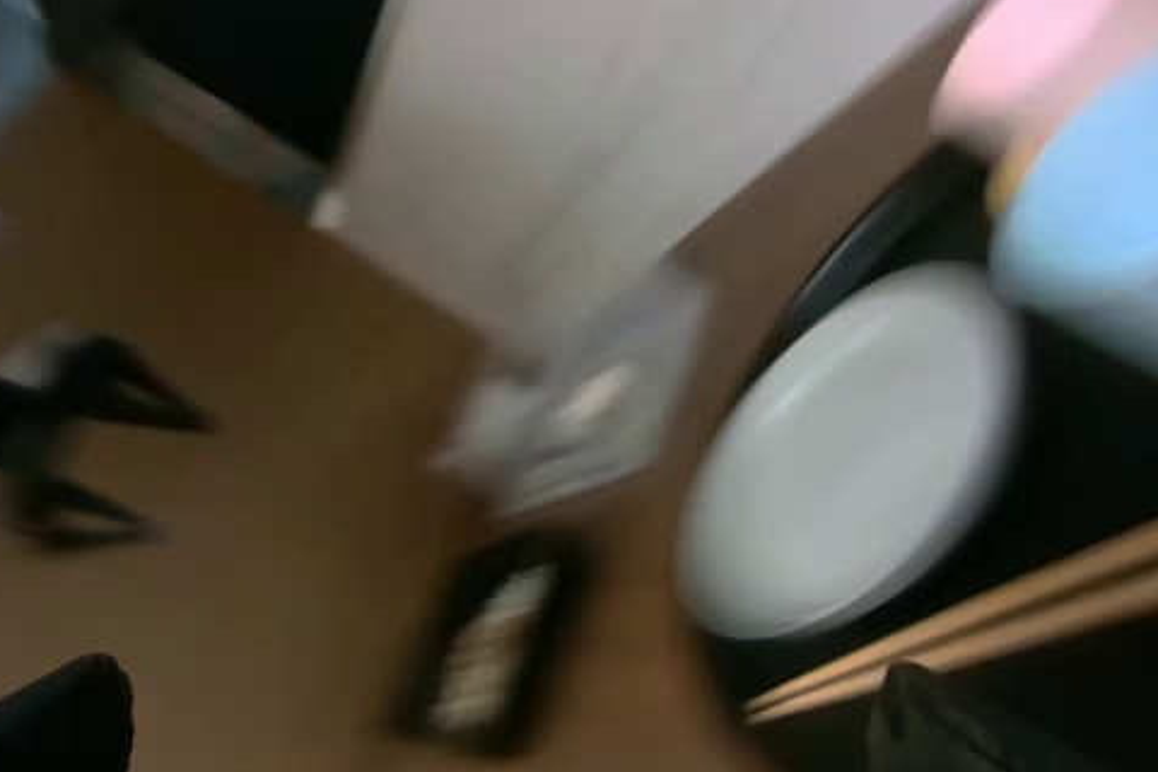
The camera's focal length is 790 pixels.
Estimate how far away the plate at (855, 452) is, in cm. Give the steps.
True span ~ 21.0 cm
Opposite edges: (698, 623), (1010, 311)
Apparent span = sqrt((1010 - 698)**2 + (623 - 311)**2) = 441 px
Distance = focal length * true span / apparent span = 790 * 21.0 / 441 = 37.6 cm
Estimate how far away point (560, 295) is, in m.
1.041
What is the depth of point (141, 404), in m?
0.465
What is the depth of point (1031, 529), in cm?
27.2
